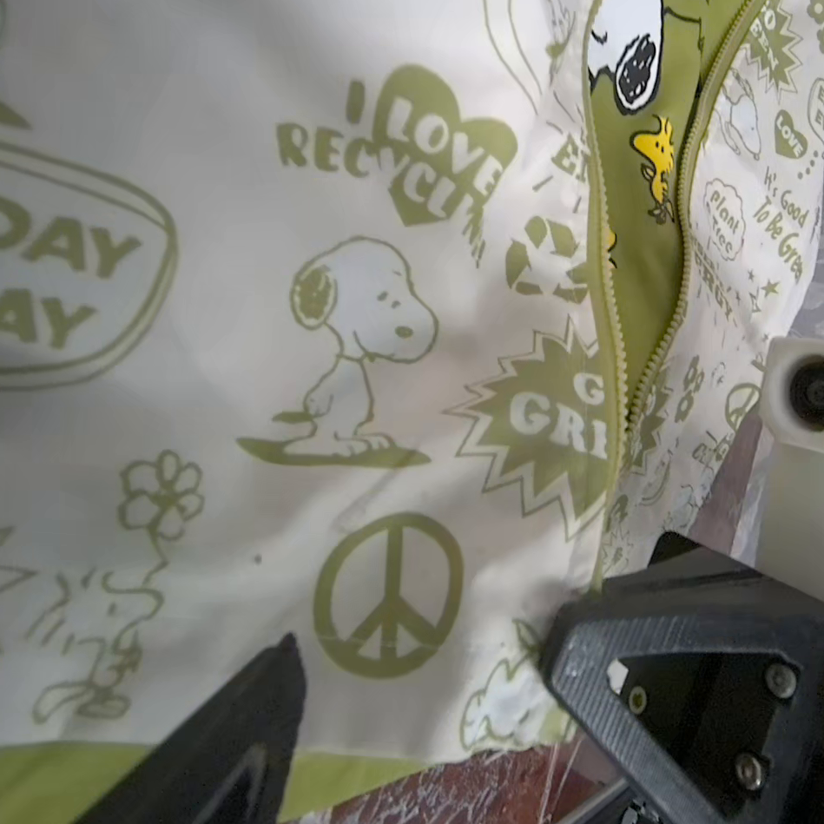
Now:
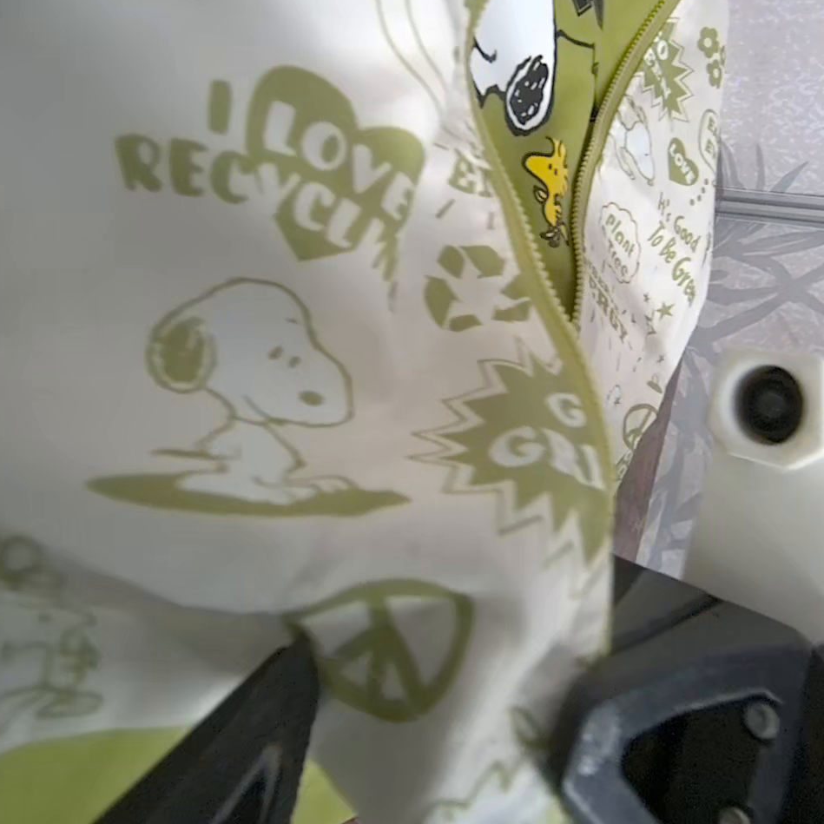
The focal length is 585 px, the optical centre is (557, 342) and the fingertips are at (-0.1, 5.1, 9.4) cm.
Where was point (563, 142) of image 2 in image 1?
[669, 119]
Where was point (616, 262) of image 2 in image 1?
[721, 239]
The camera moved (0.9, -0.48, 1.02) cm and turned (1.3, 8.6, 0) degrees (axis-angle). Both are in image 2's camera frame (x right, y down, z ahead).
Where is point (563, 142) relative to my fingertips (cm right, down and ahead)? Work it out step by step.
Match in image 1: (669, 119)
Lens distortion: small, but non-square pixels can throw off triangulation
Depth by eye ≈ 28.6 cm
Right of the camera ≈ 0.3 cm
Down from the camera ≈ -9.1 cm
From the fingertips = (right, down, depth) − fingertips = (0.3, -9.1, 28.6) − (-0.1, 5.1, 9.4) = (0.4, -14.2, 19.2) cm
Between the fingers? no
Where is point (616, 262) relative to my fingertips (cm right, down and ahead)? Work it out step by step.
Match in image 1: (721, 239)
Lens distortion: small
Corrected for the turn = (721, 239) rotated by (-1.3, -8.6, 0) degrees = (629, 256)
Parallax in x = 629 − 616 = 13 px
Pixels from centre = 629 − 557 = 72 px
Depth = (focal length × move right − pixels from centre × move ahead) / parallax = (585 × 0.9 − 72 × 1.02) / 13 = (526.5 − 73.44) / 13 = 453.06 / 13 = 34.9 cm
Right of the camera ≈ 3.6 cm
Down from the camera ≈ -4.4 cm
From the fingertips = (right, down, depth) − fingertips = (3.6, -4.4, 34.9) − (-0.1, 5.1, 9.4) = (3.7, -9.5, 25.5) cm
Between the fingers? no
